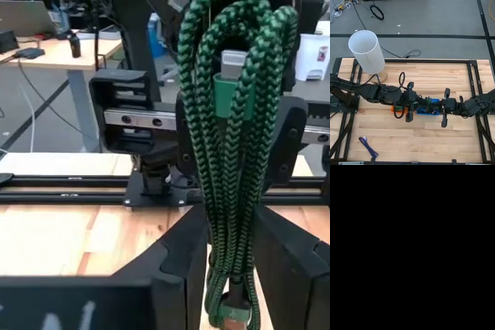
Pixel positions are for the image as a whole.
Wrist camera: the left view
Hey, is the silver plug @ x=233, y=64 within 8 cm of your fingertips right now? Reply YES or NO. YES
